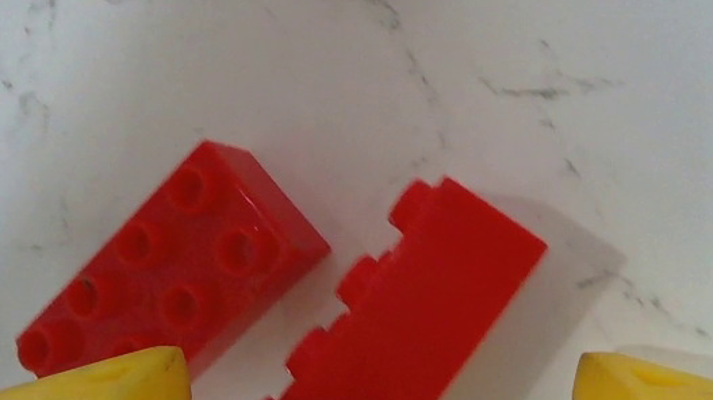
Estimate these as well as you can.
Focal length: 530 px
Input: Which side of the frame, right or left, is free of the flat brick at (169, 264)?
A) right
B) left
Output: A) right
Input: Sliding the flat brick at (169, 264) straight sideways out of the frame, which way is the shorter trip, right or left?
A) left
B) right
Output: A) left
